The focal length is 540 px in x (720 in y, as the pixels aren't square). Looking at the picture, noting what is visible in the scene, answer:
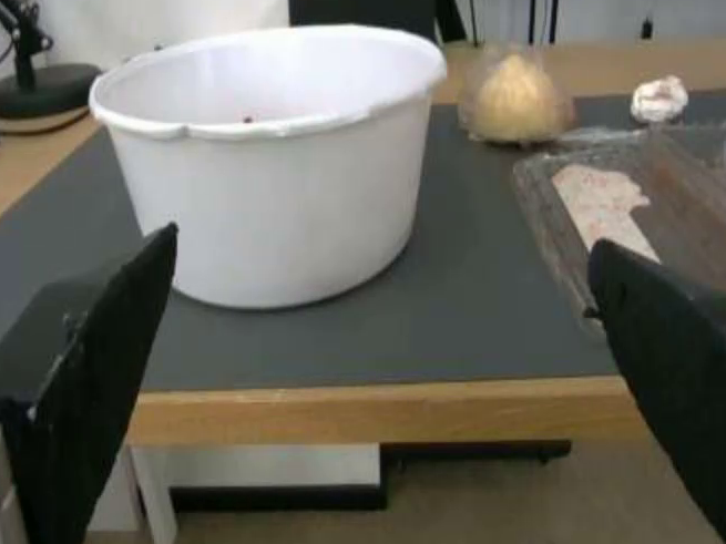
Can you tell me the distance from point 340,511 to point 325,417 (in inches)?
39.27

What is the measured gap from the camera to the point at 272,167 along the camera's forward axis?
0.869 feet

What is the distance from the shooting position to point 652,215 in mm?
379

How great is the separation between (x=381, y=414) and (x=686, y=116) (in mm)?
453

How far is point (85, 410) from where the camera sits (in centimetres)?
8.5

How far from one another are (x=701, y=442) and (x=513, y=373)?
17.9 centimetres

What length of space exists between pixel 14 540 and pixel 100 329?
27 millimetres

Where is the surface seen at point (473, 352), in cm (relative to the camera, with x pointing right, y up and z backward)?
(5.7, -3.1, -28.3)

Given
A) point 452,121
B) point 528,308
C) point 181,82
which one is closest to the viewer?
point 528,308

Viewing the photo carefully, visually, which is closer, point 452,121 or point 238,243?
point 238,243

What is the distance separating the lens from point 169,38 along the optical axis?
88.3 centimetres

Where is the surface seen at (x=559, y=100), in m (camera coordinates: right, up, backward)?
(0.177, 0.117, -0.493)

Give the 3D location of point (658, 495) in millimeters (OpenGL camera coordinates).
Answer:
(652, -371, -1220)

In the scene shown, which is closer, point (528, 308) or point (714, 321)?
point (714, 321)

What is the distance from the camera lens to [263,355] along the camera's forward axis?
284 millimetres

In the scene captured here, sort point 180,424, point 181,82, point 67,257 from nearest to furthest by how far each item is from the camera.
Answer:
point 180,424 < point 67,257 < point 181,82

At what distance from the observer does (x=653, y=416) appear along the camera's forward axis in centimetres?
10.5

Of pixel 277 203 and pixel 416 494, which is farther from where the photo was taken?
pixel 416 494

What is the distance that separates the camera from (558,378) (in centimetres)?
26.8

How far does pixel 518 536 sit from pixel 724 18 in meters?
3.319

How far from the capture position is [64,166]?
1.654ft

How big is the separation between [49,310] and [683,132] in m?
0.479

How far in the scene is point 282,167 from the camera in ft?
0.872
